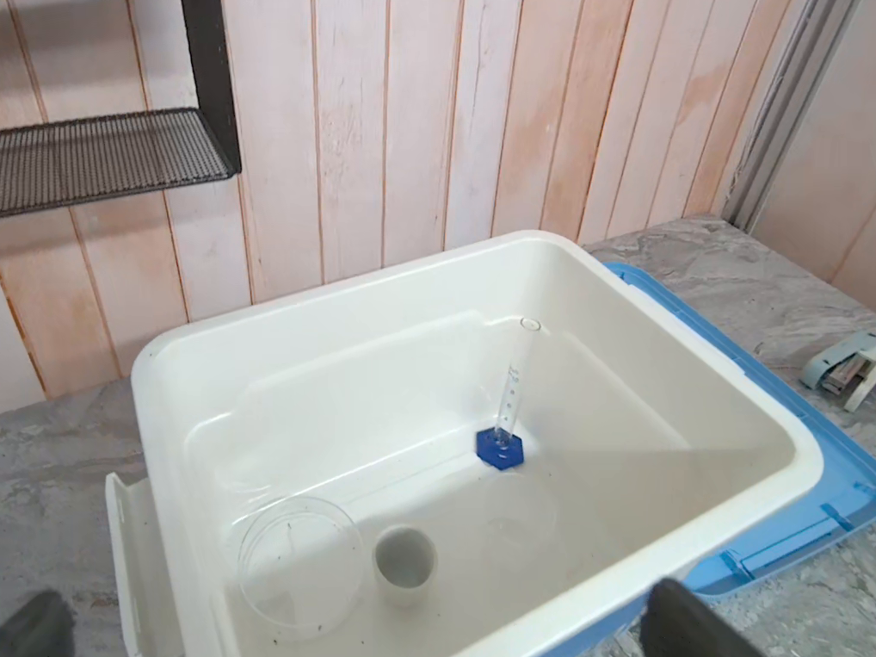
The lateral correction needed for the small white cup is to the right.
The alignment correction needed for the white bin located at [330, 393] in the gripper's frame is 1.5 centimeters to the left and 17.4 centimeters down.
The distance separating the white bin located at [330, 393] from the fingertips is 34.0 centimeters.
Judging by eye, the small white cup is 40.4 centimeters from the camera.
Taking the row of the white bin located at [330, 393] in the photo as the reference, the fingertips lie below it.
